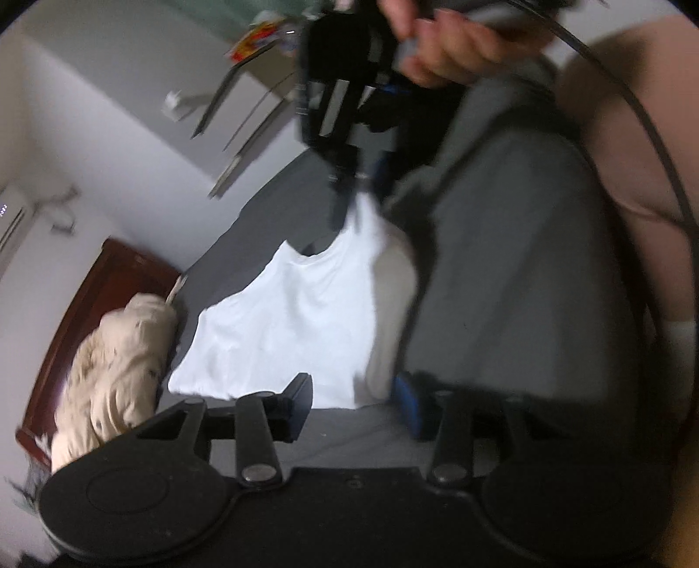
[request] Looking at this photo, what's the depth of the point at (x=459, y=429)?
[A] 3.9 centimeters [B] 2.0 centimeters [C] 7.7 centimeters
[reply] C
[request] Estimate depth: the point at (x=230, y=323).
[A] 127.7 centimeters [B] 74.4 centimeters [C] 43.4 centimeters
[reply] C
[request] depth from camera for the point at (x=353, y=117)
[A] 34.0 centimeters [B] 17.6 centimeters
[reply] B
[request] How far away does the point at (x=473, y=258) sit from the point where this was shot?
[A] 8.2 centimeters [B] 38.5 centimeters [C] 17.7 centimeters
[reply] C
